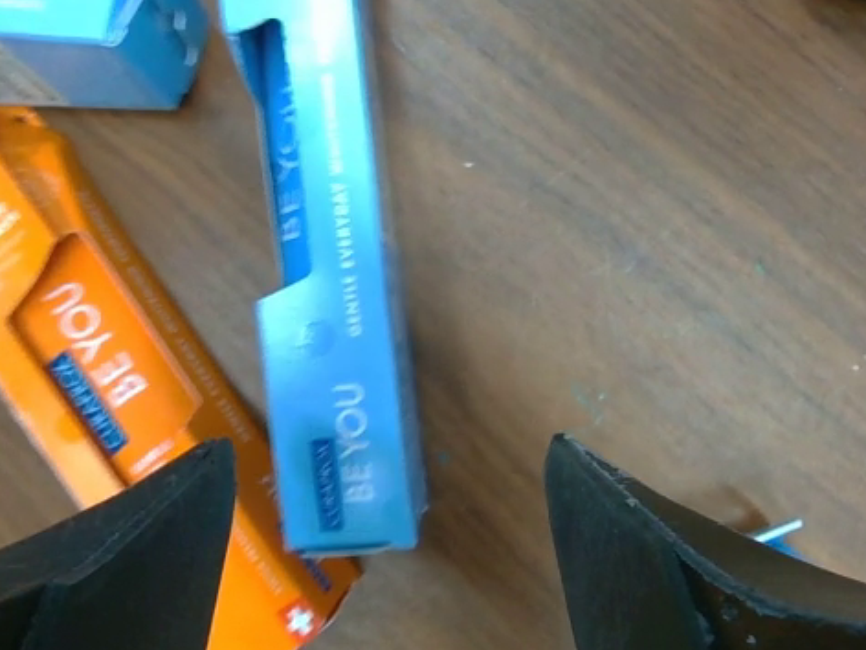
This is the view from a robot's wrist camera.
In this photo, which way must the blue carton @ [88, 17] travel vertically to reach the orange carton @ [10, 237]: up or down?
down
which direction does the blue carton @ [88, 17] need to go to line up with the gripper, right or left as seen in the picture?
right
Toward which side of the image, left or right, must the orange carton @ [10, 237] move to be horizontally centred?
right
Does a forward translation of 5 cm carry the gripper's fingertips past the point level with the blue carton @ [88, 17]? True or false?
false
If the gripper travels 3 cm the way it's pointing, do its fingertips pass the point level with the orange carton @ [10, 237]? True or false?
false
